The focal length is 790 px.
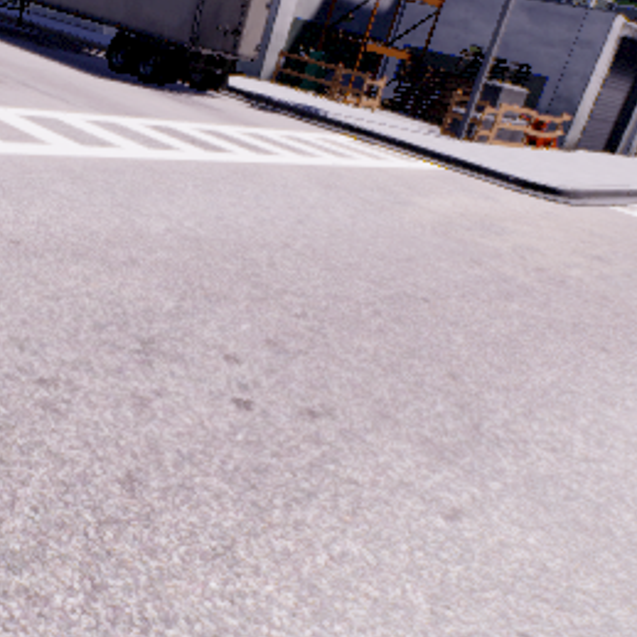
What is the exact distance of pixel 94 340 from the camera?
529cm

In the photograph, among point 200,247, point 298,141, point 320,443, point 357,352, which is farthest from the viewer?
point 298,141

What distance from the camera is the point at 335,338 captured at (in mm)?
6807

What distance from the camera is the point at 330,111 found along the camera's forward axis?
77.2 feet

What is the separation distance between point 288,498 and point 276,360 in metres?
1.79

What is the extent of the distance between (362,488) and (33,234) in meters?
4.01

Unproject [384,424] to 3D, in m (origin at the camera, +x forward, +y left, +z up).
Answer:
(5.56, -0.39, -0.70)

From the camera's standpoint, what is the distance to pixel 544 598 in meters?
4.29

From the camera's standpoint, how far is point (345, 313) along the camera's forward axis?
7.49 m

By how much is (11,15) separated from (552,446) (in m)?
29.5

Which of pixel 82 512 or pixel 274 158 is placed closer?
pixel 82 512

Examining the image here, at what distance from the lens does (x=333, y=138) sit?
64.9 feet

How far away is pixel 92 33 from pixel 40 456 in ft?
101

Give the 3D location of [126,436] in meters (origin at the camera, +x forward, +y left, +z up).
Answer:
(4.31, 1.08, -0.66)

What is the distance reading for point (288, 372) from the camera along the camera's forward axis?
584cm

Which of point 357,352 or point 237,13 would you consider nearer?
point 357,352

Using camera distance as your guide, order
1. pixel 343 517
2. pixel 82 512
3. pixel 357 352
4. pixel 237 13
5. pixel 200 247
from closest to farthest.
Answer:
1. pixel 82 512
2. pixel 343 517
3. pixel 357 352
4. pixel 200 247
5. pixel 237 13

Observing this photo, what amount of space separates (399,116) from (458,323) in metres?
23.4

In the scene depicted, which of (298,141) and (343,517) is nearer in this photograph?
(343,517)

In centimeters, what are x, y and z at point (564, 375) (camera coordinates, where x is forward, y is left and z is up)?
(772, -207, -48)

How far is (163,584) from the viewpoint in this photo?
335 centimetres

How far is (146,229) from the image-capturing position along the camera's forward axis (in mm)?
8102

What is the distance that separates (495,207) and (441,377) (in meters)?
9.95
